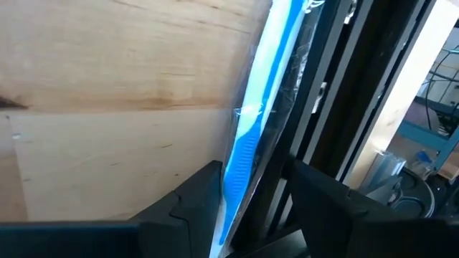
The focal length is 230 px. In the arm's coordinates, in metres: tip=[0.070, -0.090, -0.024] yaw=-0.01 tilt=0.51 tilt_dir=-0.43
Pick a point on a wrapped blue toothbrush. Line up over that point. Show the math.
Wrapped blue toothbrush: at (247, 144)
Going straight down, the gripper lands at: (256, 167)
Gap right in the picture ≈ -0.009 m
Gap up in the picture ≈ 0.020 m
Picture right, in the arm's axes = (cos(yaw), sin(yaw)) = (cos(-0.01), sin(-0.01)) = (1.000, -0.010)
Picture up, in the arm's axes = (-sin(yaw), cos(yaw)) = (0.010, 1.000)
Move = gap right × picture right + gap up × picture up = -0.009 × (1.000, -0.010) + 0.020 × (0.010, 1.000) = (-0.009, 0.020) m
New position = tip + move = (0.070, -0.090) + (-0.009, 0.020) = (0.061, -0.070) m
Distance to move = √((-0.009)² + 0.020²) = 0.022 m
Lined up before moving (within 0.02 m)? 0.022 ≥ 0.02, so no
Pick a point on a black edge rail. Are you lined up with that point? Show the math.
Black edge rail: at (315, 107)
Going straight down, the gripper lands at: (256, 167)
Gap right in the picture ≈ 0.026 m
Gap up in the picture ≈ 0.027 m
Picture right, in the arm's axes = (cos(yaw), sin(yaw)) = (cos(-0.01), sin(-0.01)) = (1.000, -0.010)
Picture up, in the arm's axes = (-sin(yaw), cos(yaw)) = (0.010, 1.000)
Move = gap right × picture right + gap up × picture up = 0.026 × (1.000, -0.010) + 0.027 × (0.010, 1.000) = (0.026, 0.027) m
New position = tip + move = (0.070, -0.090) + (0.026, 0.027) = (0.096, -0.063) m
Distance to move = √(0.026² + 0.027²) = 0.037 m
Lined up (within 0.02 m)? 0.037 ≥ 0.02, so no
